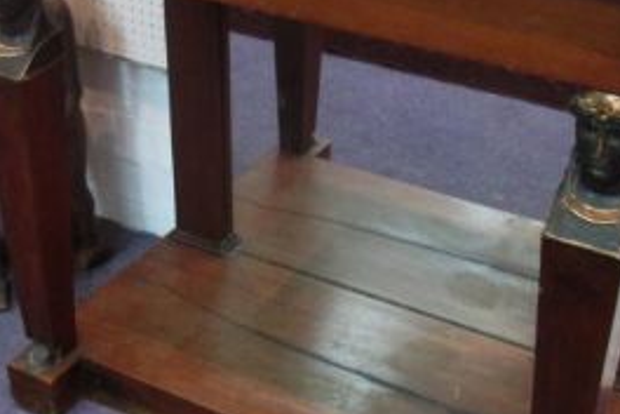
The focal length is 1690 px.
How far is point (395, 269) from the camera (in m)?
2.692
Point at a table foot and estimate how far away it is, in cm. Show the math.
Location: (45, 384)
Edges: (10, 379), (78, 386)
Span in the image = sqrt((78 - 10)**2 + (386 - 379)**2) = 68 px
True span ~ 10.1 cm
Distance from the camera = focal length * true span / span in the image = 1690 * 10.1 / 68 = 251.0 cm
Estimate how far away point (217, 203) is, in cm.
269.2
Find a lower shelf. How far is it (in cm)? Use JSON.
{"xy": [355, 351], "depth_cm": 252.7}
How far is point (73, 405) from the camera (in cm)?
255.8
